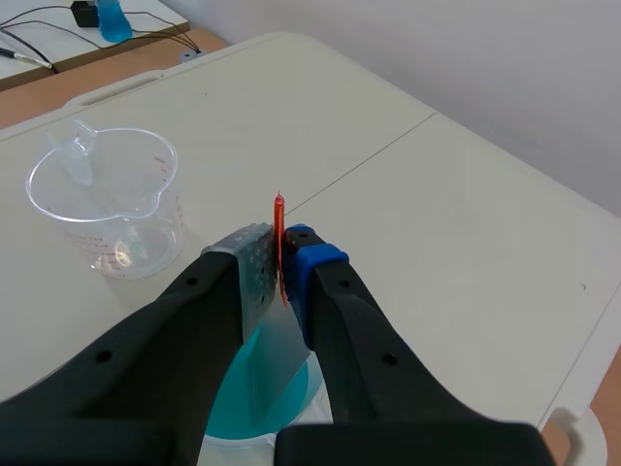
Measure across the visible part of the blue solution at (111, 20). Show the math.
Physical size ≈ 5.9 cm
Edge pixels: (99, 22), (126, 19)
Size in pixels = √((126 − 99)² + (22 − 19)²) = 27 px
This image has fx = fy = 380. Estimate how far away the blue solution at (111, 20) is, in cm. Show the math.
Distance from the camera = focal length × physical size / size in pixels = 380 × 5.9 / 27 = 83.0 cm
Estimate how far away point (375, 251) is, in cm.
34.6
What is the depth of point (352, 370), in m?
0.068
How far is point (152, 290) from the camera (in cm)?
30.0
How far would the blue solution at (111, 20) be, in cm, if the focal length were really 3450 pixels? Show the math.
Distance from the camera = focal length × physical size / size in pixels = 3450 × 5.9 / 27 = 753.9 cm
